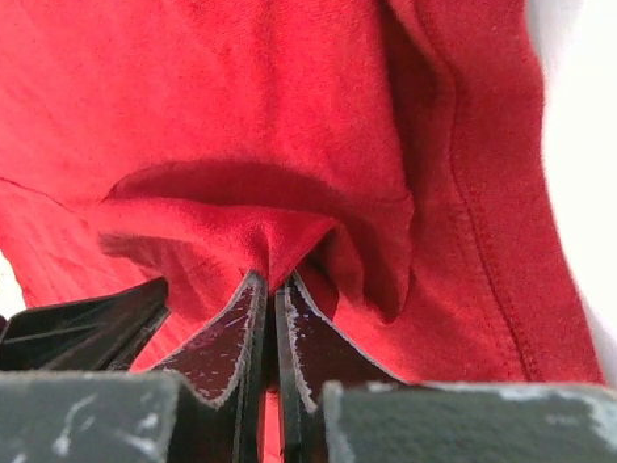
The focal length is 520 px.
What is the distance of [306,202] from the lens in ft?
0.513

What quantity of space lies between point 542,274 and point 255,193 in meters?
0.092

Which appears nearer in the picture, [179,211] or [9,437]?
[9,437]

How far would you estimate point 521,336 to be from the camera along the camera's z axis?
13.5 cm

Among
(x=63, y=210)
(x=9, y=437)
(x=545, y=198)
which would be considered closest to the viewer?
(x=9, y=437)

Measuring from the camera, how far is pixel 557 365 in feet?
0.436

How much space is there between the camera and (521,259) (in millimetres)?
124

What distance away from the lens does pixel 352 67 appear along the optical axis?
0.115 metres

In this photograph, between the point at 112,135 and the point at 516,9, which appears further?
the point at 112,135

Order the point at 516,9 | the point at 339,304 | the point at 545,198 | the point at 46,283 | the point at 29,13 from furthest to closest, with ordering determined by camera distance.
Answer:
the point at 46,283, the point at 29,13, the point at 339,304, the point at 545,198, the point at 516,9

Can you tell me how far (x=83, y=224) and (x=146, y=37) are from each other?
20.4 cm

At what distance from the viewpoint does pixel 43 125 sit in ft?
0.957

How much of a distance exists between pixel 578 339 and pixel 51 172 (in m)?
0.316

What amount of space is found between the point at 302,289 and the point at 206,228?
0.216ft

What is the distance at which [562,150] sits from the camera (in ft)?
0.347

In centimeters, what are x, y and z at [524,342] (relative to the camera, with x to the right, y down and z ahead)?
(5.5, 2.8, 13.5)

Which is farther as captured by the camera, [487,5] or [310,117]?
[310,117]

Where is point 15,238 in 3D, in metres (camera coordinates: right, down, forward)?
(-0.307, 0.007, 0.523)

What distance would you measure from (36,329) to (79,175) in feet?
0.300

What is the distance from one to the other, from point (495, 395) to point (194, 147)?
17.0 cm

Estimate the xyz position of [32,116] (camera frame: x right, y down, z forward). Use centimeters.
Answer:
(-16.6, -6.9, 29.7)

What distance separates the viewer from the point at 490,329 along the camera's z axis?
0.461ft

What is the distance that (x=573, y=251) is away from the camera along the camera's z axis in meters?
0.116
